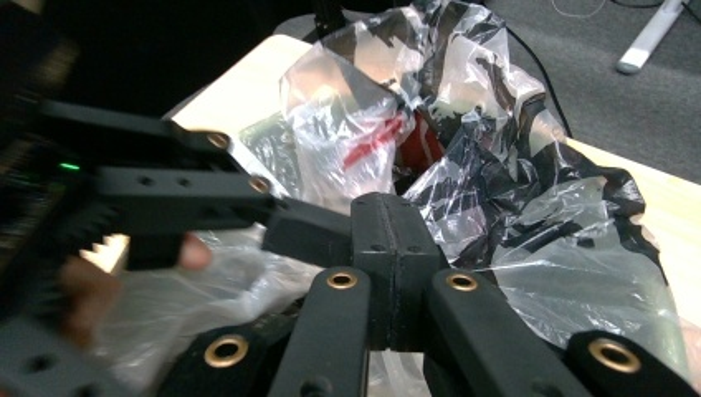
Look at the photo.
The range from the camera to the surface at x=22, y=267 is 2.5 in.
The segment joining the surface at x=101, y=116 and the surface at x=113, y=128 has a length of 0.2 in.
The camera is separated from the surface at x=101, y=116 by 3.4 in.
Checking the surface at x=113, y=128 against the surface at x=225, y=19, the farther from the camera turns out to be the surface at x=225, y=19.
